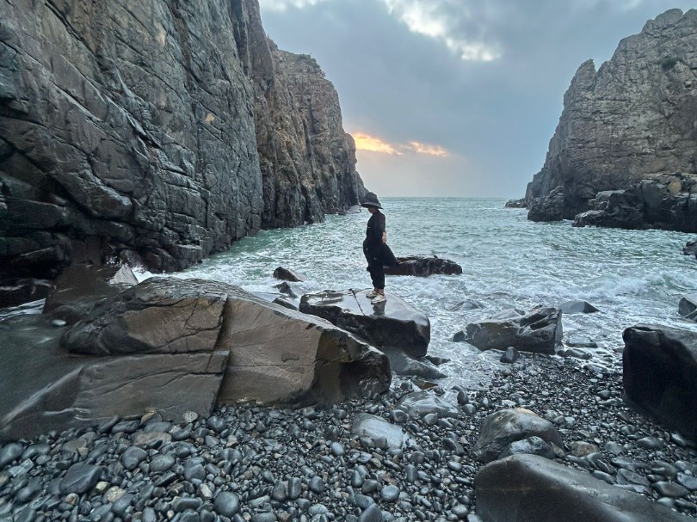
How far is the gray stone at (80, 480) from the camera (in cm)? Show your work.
Edges: (59, 491), (101, 467)
True size ~ 41.1 cm
Apparent size = sqrt((101 - 59)**2 + (491 - 467)**2) = 48 px
Focal length ~ 330 px
Distance = focal length * true size / apparent size = 330 * 41.1 / 48 = 282.6 cm
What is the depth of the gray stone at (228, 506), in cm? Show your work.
Edges: (227, 491), (227, 517)
True size ~ 21.2 cm
Apparent size = 517 - 491 = 26 px
Distance = focal length * true size / apparent size = 330 * 21.2 / 26 = 269.1 cm
